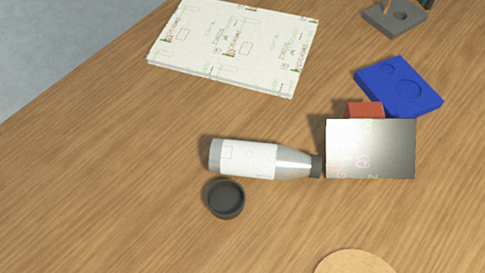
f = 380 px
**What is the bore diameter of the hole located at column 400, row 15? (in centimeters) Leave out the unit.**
2.2

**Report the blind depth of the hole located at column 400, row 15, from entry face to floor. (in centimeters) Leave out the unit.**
1.0

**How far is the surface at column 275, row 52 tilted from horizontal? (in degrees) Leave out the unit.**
0

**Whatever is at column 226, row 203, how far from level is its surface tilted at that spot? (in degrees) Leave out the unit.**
0

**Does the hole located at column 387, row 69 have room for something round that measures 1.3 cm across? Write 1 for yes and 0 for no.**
1

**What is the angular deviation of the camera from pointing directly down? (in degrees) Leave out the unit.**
32

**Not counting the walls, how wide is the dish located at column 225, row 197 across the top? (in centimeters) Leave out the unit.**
4.5

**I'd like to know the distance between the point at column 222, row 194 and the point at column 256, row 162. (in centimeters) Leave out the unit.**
6.4

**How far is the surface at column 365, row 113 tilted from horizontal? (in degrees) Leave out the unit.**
0

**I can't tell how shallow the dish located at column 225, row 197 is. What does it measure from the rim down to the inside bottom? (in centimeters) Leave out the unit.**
1.4

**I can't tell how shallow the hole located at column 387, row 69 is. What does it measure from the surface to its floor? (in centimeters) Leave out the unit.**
0.4

